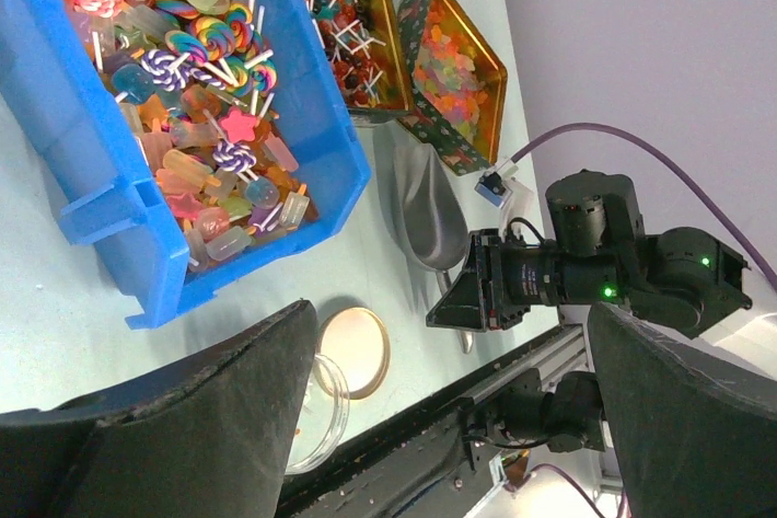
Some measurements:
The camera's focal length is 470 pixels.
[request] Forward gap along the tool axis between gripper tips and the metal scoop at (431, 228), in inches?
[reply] Around 10.7 in
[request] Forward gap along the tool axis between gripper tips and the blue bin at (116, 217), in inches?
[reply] Around 3.2 in
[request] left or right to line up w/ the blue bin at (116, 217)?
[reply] Left
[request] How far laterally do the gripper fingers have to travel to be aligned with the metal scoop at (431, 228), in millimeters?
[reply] Left: 24 mm
